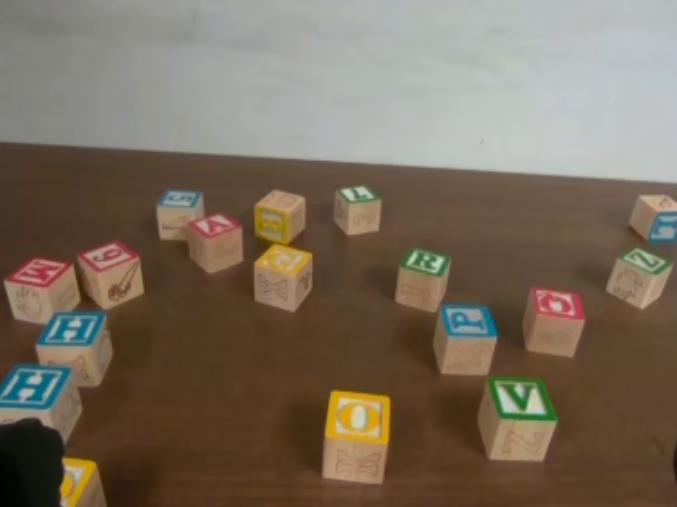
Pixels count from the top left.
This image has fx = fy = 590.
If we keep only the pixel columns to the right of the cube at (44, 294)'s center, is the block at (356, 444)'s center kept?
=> yes
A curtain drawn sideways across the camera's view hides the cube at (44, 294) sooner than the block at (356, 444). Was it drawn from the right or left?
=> left
